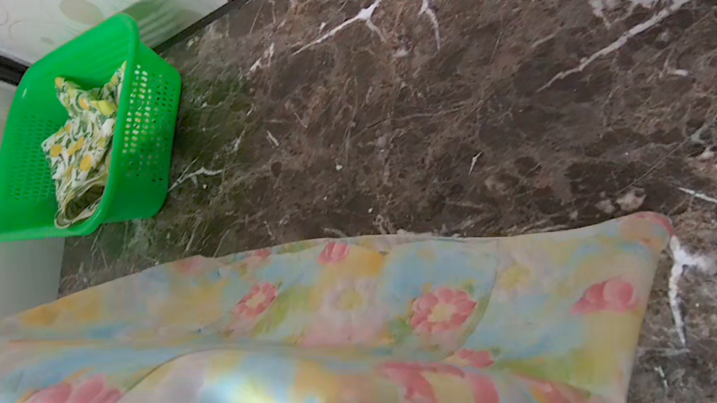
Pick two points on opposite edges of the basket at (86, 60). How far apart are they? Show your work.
Real span ~ 26.8 cm
Opposite edges: (73, 235), (100, 23)
Span in the image = sqrt((100 - 73)**2 + (235 - 23)**2) = 214 px
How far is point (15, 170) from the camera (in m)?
0.769
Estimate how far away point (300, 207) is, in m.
0.479
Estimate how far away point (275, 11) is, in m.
0.573
